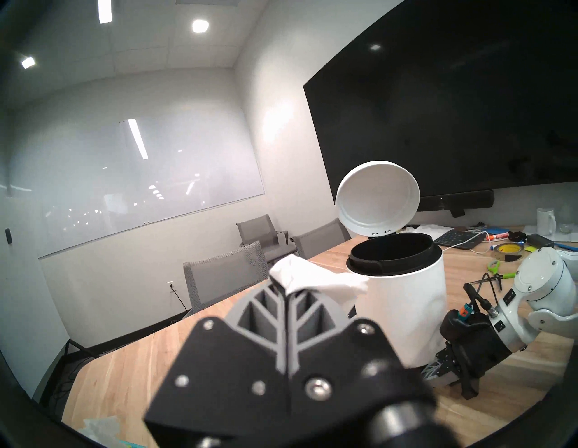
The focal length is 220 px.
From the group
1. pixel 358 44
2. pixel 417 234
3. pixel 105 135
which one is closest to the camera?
pixel 417 234

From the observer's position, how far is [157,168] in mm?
2391

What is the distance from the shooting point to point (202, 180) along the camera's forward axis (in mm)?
2626

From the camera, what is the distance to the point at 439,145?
92.8 centimetres

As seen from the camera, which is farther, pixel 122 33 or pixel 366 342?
pixel 122 33

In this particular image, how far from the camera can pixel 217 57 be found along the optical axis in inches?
98.85

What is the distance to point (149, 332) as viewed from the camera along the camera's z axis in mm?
2275

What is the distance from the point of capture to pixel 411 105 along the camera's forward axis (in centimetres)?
97.4

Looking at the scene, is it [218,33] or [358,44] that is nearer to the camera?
[358,44]

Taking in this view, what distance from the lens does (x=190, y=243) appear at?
2538mm

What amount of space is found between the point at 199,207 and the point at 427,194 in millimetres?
2347

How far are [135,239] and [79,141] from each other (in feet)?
4.172

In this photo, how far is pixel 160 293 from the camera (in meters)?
2.363

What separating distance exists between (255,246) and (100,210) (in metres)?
2.030

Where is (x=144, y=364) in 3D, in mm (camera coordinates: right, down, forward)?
(-455, 451, 605)

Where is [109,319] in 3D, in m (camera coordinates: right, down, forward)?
(-1.954, 1.063, 2.086)

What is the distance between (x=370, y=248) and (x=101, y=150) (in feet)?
9.502

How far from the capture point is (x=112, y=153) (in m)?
2.162

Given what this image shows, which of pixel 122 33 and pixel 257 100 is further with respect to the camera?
pixel 257 100

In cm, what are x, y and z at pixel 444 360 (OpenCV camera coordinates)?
(24.4, 21.4, 29.2)

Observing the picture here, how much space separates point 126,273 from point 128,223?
0.550 m

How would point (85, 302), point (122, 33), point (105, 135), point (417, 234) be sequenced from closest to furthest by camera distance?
point (417, 234) < point (122, 33) < point (85, 302) < point (105, 135)

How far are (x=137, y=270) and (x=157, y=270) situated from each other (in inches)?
8.36
